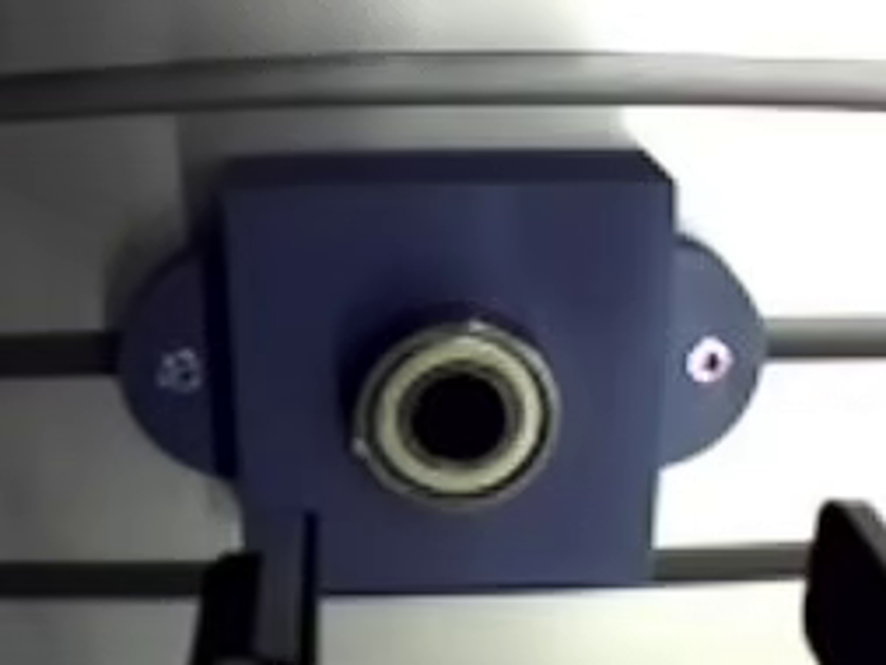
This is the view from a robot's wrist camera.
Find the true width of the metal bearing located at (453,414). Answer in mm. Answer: 34 mm
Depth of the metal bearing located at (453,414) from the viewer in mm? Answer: 227 mm
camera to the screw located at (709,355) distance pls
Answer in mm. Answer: 243 mm
